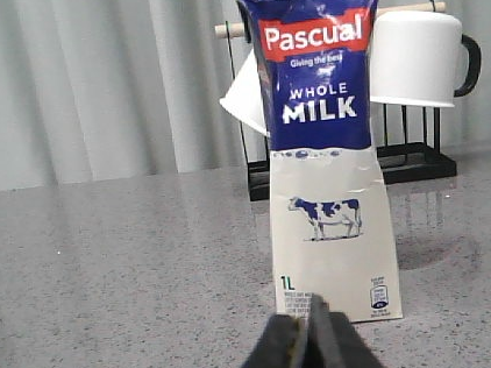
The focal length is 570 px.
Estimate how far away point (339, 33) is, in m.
0.279
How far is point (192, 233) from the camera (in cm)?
53.2
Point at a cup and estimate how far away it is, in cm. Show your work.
Pixel: (417, 46)
Edges: (422, 105), (428, 12)
Size in pixels = √((428 - 422)² + (105 - 12)²) = 93 px
Actual size ≈ 8.5 cm
Distance from the camera = focal length · actual size / size in pixels = 570 · 8.5 / 93 = 52.1 cm
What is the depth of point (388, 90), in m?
0.565
